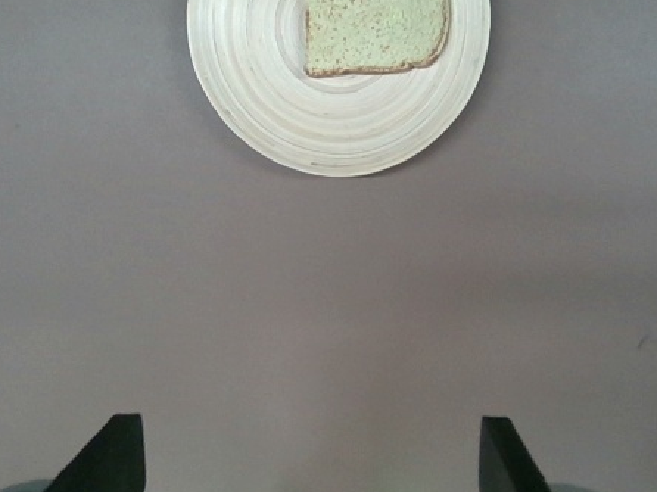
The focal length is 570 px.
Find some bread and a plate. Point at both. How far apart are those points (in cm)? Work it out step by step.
Bread: pixel (377, 8), depth: about 57.6 cm
Plate: pixel (345, 125), depth: about 60.9 cm
Difference in the image plane: about 11.8 cm
Depth difference = 60.9 - 57.6 = 3.3 cm
Straight-line distance = sqrt(difference in the image plane^2 + depth difference^2) = sqrt(11.8^2 + 3.3^2) = 12.3 cm
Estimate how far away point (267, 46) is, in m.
0.603
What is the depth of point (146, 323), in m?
0.679
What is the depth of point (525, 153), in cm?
62.7
